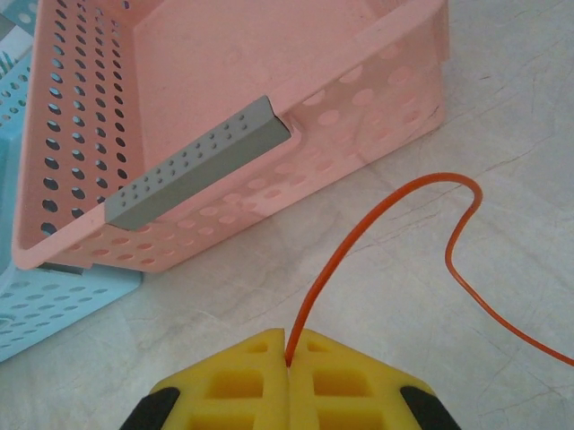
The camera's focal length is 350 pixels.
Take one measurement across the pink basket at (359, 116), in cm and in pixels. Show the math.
True span ≈ 21.5 cm
Edge pixels: (24, 136), (420, 136)
Span in pixels = 420 - 24 = 396 px
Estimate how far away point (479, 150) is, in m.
0.16
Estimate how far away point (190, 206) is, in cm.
15.9
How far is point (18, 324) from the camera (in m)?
0.22
